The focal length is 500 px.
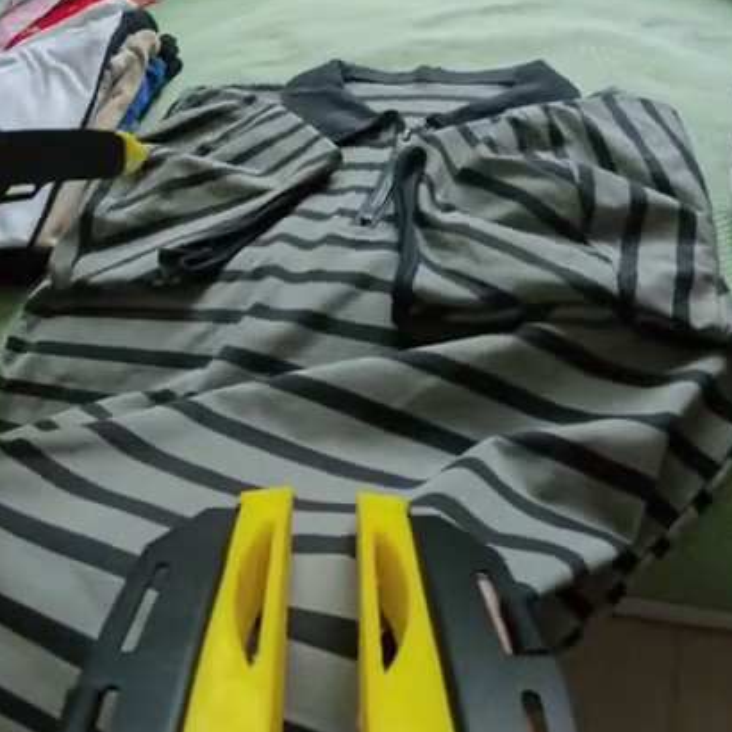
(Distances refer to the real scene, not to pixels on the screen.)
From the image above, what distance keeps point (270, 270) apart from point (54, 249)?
0.638 feet

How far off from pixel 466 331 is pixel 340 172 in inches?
7.86

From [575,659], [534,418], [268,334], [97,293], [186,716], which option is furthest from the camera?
[575,659]

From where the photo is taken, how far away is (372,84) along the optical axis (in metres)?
0.492

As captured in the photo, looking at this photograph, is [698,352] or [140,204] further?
[140,204]

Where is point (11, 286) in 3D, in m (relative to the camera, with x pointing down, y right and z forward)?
(-0.092, -0.316, 0.394)

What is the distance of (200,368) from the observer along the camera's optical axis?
30.6 cm

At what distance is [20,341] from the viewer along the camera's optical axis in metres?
0.350

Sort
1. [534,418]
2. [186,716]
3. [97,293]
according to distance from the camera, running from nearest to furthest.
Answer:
[186,716]
[534,418]
[97,293]

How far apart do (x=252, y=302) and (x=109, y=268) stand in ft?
0.440

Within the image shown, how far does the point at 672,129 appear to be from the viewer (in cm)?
37.0

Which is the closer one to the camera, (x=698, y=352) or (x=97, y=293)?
(x=698, y=352)

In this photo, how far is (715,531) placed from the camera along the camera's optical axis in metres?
0.237

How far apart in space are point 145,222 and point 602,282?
32.8cm

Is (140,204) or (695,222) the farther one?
(140,204)

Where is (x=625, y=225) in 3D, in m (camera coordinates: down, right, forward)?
(-0.099, 0.166, 0.305)

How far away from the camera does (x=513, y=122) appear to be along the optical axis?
0.372 m

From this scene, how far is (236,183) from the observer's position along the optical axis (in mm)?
392

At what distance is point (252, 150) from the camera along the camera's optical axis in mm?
429

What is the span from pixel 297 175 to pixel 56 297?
0.697 feet

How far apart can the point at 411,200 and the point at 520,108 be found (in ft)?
0.475

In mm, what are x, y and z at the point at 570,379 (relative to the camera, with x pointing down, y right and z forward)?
(3, 110, 261)

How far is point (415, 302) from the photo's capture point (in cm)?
28.3
